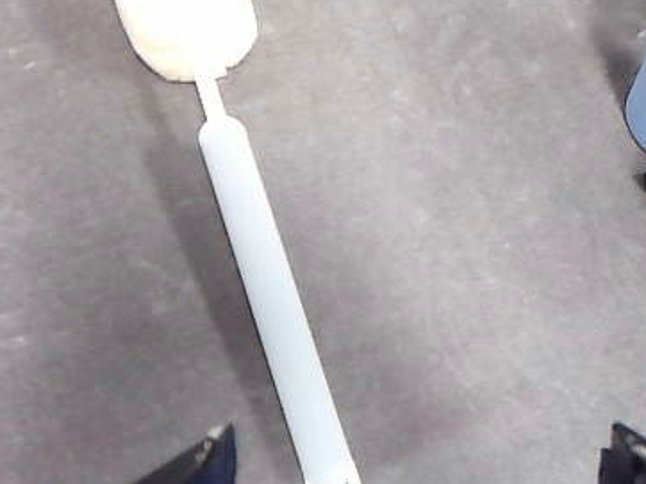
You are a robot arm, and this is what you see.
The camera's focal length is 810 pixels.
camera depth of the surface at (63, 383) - 30.7 centimeters
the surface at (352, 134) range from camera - 37.3 centimeters
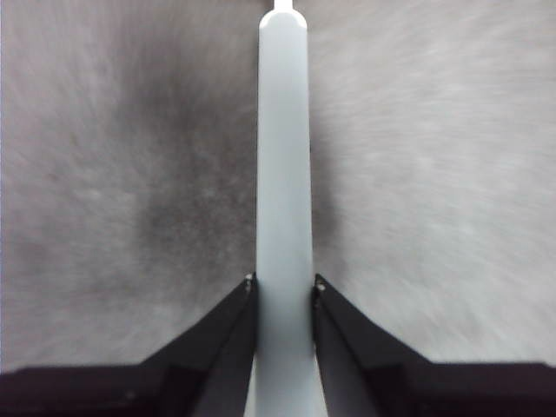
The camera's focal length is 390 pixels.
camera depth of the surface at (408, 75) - 22.5 centimeters
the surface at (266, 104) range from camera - 13.7 centimeters
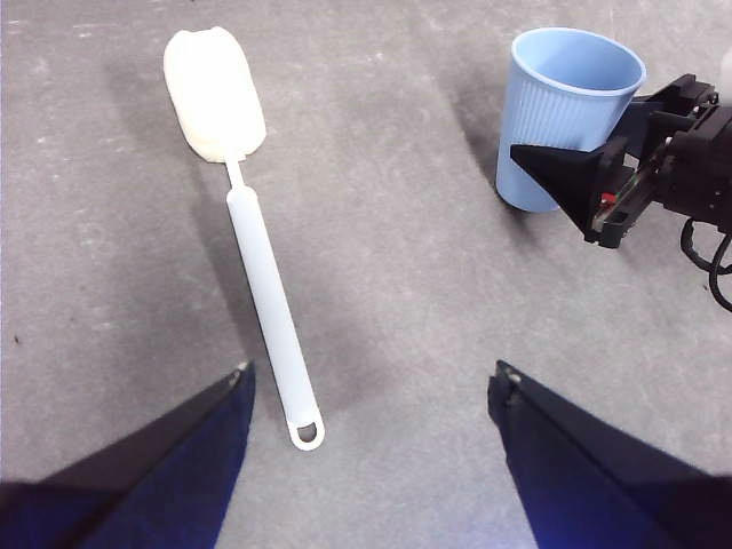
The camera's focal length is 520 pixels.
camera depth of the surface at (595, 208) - 31.2 centimeters
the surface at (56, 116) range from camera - 35.0 centimeters
